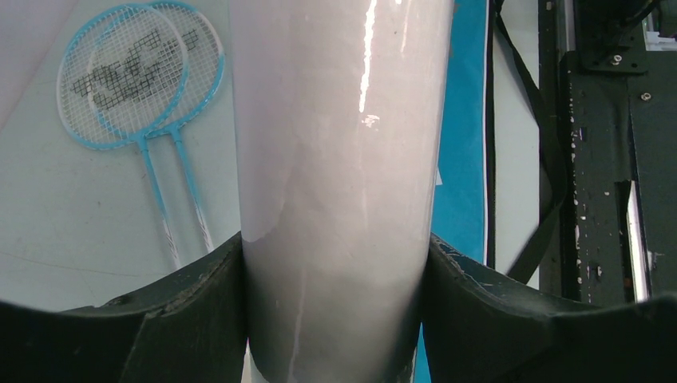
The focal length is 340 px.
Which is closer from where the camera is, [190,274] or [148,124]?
[190,274]

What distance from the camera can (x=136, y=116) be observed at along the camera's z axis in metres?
0.448

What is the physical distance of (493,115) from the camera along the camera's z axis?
39.7 cm

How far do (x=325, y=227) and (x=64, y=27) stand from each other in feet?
2.219

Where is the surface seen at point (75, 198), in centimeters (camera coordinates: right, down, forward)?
(-33.0, 0.7, 42.4)

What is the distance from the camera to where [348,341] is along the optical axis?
0.097m

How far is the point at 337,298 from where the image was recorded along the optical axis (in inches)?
3.66

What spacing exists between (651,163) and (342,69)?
430 millimetres

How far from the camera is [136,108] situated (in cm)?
45.2

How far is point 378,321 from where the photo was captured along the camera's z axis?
9.8 cm

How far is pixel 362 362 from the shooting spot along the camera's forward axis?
0.326 feet

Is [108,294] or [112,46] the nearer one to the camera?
[108,294]

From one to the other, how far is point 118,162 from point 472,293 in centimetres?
47.9

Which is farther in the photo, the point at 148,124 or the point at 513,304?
the point at 148,124

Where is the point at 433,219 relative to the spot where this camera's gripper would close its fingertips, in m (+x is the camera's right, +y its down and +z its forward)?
(0.097, 0.010, 0.201)

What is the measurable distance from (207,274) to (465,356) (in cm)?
7.0

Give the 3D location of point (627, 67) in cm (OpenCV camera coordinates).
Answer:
(33.4, -14.6, 39.6)

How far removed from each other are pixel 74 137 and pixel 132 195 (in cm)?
13.1

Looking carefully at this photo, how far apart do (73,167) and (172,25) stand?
23.9 cm

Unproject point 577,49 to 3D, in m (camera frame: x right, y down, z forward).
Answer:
(0.291, -0.176, 0.416)

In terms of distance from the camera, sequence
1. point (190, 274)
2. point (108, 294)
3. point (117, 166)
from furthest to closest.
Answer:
point (117, 166) → point (108, 294) → point (190, 274)

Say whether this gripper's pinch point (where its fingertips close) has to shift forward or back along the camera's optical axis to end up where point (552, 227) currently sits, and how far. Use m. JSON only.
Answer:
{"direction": "forward", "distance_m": 0.202}

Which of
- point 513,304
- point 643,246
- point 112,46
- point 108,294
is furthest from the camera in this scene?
point 112,46

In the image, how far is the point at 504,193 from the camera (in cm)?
36.6

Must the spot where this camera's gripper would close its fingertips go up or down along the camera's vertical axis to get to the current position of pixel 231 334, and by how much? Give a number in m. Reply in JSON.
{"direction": "down", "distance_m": 0.026}

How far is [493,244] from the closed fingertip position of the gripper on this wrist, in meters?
0.251

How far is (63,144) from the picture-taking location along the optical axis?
17.92 inches
